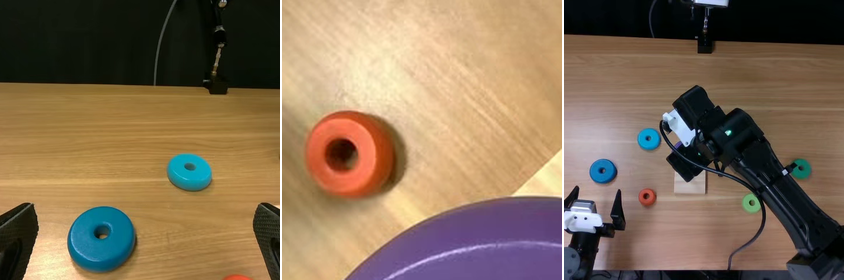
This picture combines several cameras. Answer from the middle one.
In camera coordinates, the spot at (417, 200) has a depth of 30 centimetres.
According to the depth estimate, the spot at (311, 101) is 31 centimetres from the camera.
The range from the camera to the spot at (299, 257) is 32 centimetres.
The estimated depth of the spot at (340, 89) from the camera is 31 centimetres.
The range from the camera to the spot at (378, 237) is 30 centimetres.
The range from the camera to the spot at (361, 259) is 31 centimetres.
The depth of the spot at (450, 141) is 29 centimetres.
